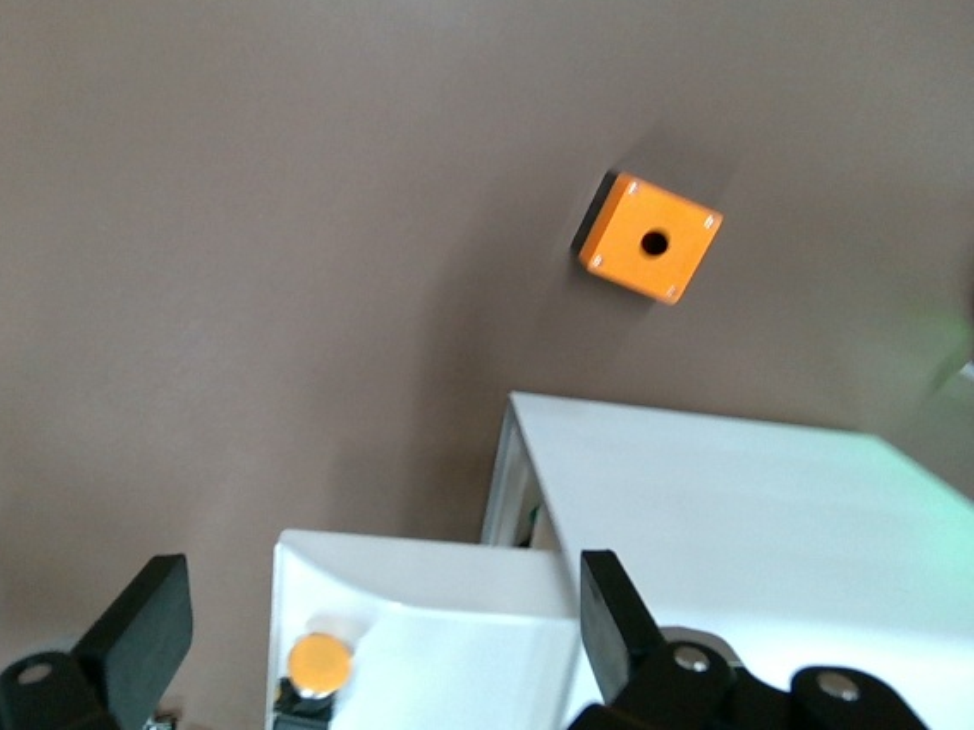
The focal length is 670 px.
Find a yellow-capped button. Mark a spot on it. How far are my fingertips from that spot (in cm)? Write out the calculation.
Where the fingertips would meet: at (384, 562), depth ≈ 16.4 cm
Yellow-capped button: at (318, 662), depth ≈ 40.0 cm
Ahead = object depth − fingertip depth = 40.0 − 16.4 = 23.6 cm
Right of the fingertips ≈ -5.6 cm
Down from the fingertips ≈ 14.7 cm
Total distance = √(ahead² + right² + down²) = √(23.6² + (-5.6)² + 14.7²) = 28.4 cm
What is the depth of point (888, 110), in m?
0.518
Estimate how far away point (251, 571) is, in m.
0.666
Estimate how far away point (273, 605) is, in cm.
40.6
